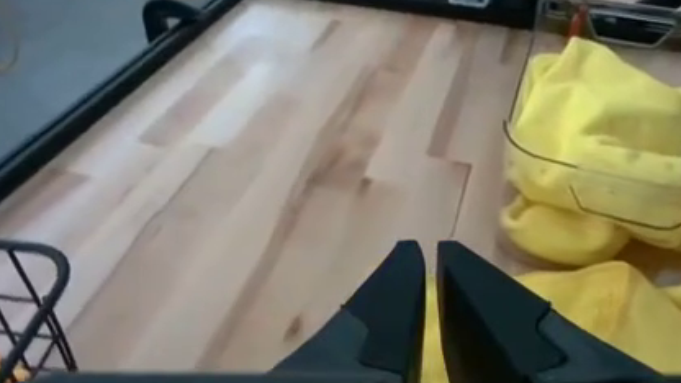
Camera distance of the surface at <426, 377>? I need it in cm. 31.7 centimeters.
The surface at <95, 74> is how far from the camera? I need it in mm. 2219 millimeters.
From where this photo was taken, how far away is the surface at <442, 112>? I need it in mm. 519 millimeters.
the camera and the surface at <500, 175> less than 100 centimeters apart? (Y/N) Y.
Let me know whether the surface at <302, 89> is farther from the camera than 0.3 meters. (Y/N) Y.
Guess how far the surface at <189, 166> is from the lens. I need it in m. 0.477 meters.
